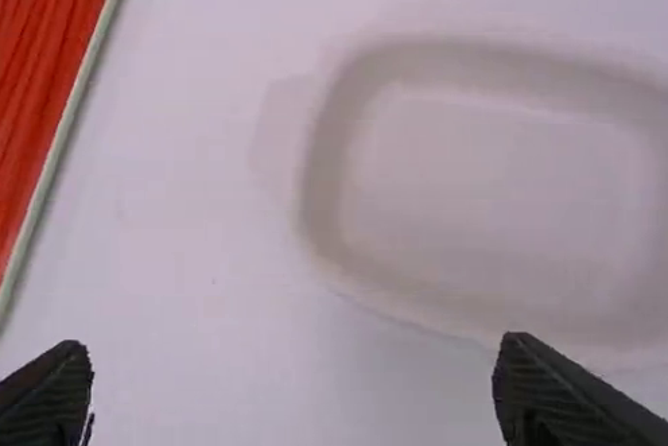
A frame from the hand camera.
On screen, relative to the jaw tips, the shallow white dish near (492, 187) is higher.
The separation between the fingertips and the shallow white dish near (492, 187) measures 0.21 metres.
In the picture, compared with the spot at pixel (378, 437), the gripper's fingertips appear higher.
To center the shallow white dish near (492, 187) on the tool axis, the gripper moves 0.10 metres right and 0.06 metres down.
